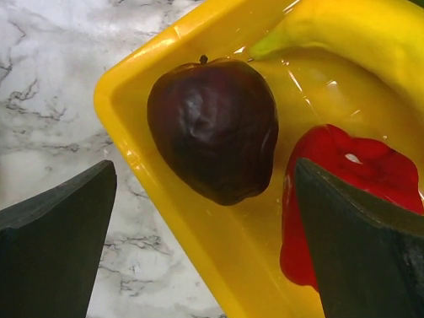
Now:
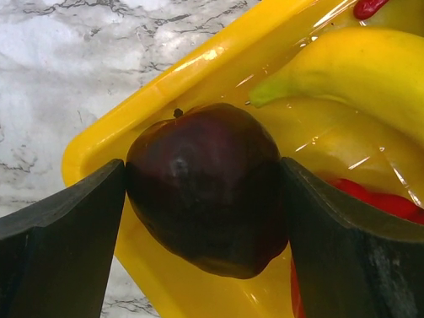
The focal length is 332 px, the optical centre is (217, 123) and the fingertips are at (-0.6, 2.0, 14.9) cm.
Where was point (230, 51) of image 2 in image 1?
[235, 2]
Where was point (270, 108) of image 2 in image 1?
[269, 65]
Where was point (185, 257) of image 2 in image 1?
[188, 184]
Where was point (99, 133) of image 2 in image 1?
[127, 69]
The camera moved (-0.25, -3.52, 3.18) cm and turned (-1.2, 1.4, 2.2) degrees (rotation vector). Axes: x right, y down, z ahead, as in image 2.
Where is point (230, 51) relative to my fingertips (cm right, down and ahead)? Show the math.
Same point in image 1: (235, 2)
Lens distortion: small
Corrected for the turn = (235, 2) rotated by (1.2, -1.4, -2.2) degrees = (222, -6)
Shift in y = -6 - 51 = -57 px
Pixels from centre = -6 - 123 = -129 px
Depth = (focal length * move down - pixels from centre * move ahead) / shift = (332 * (-3.52) - (-129) * 3.18) / (-57) = (-1168.64 - (-410.22)) / (-57) = -758.42 / (-57) = 13.3 cm
Right of the camera = (x - centre x) * depth / focal length = (230 - 217) * 13.3 / 332 = 0.5 cm
Down from the camera = (y - centre y) * depth / focal length = (51 - 123) * 13.3 / 332 = -2.9 cm
From the fingertips = (right, down, depth) - fingertips = (0.5, -2.9, 13.3) - (-0.6, 2.0, 14.9) = (1.1, -4.9, -1.6) cm
Between the fingers? no
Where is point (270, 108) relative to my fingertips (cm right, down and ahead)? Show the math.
Same point in image 1: (269, 65)
Lens distortion: small
Corrected for the turn = (269, 65) rotated by (1.2, -1.4, -2.2) degrees = (259, 56)
Shift in y = 56 - 108 = -52 px
Pixels from centre = 56 - 123 = -67 px
Depth = (focal length * move down - pixels from centre * move ahead) / shift = (332 * (-3.52) - (-67) * 3.18) / (-52) = (-1168.64 - (-213.06)) / (-52) = -955.58 / (-52) = 18.4 cm
Right of the camera = (x - centre x) * depth / focal length = (270 - 217) * 18.4 / 332 = 2.9 cm
Down from the camera = (y - centre y) * depth / focal length = (108 - 123) * 18.4 / 332 = -0.8 cm
From the fingertips = (right, down, depth) - fingertips = (2.9, -0.8, 18.4) - (-0.6, 2.0, 14.9) = (3.5, -2.8, 3.5) cm
Between the fingers? no
